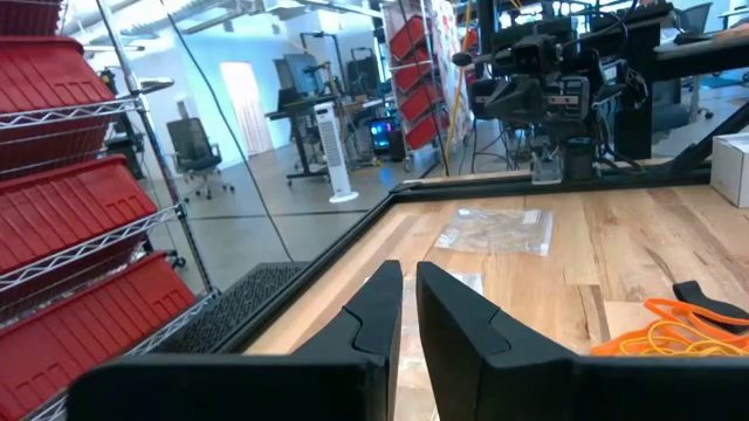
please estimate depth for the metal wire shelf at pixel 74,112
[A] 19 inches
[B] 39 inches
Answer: B
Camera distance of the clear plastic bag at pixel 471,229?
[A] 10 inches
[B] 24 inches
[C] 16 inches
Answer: B
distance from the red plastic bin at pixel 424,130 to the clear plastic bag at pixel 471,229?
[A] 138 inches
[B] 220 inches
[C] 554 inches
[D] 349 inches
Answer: A
